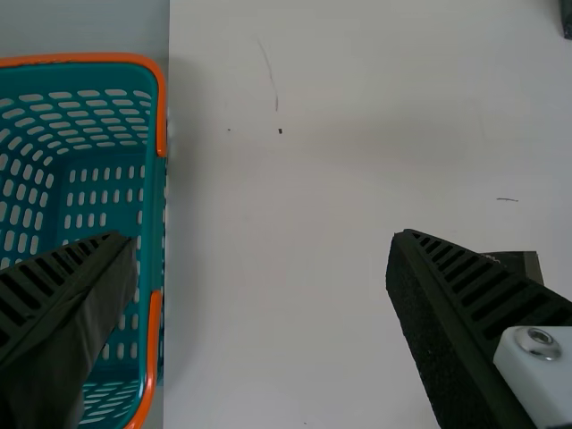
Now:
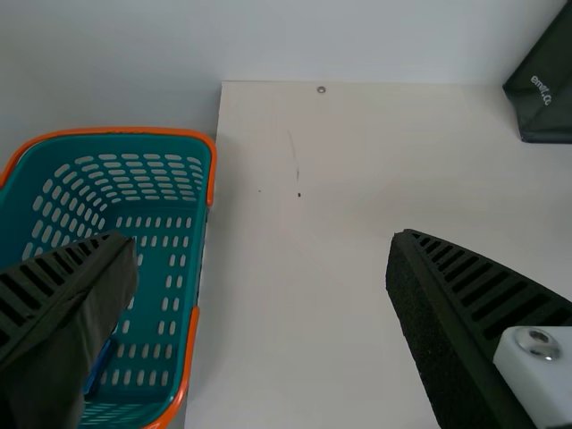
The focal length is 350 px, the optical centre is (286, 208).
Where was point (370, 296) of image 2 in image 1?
[372, 251]
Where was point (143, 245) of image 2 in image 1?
[104, 202]
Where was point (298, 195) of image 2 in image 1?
[279, 131]
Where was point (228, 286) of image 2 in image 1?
[199, 251]
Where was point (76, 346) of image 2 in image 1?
on the gripper
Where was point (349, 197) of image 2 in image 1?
[343, 129]
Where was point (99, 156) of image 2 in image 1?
[20, 98]
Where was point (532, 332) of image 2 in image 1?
on the gripper
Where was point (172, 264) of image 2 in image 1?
[140, 222]
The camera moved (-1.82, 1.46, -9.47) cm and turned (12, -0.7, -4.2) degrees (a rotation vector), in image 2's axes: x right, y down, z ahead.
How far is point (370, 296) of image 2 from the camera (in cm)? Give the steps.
Match in image 1: (372, 251)
Lens distortion: small
With the camera's turn undone = (372, 251) rotated by (-12, 0.7, 4.2) degrees = (375, 336)
Disparity in y = 336 - 296 = 40 px
Pixels from centre = 336 - 208 = 128 px
Depth = (focal length · move down - pixels from centre · move ahead) / disparity = (350 · 1.46 - 128 · (-9.47)) / 40 = (511 - (-1212.16)) / 40 = 1723.16 / 40 = 43.1 cm
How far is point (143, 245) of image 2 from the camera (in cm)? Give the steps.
Match in image 1: (104, 202)
Lens distortion: small
With the camera's turn undone = (104, 202) rotated by (-12, 0.7, 4.2) degrees = (105, 262)
Disparity in x = 105 - 143 = -38 px
Pixels from centre = 105 - 286 = -181 px
Depth = (focal length · move right - pixels from centre · move ahead) / disparity = (350 · (-1.82) - (-181) · (-9.47)) / (-38) = (-637 - 1714.07) / (-38) = -2351.07 / (-38) = 61.9 cm
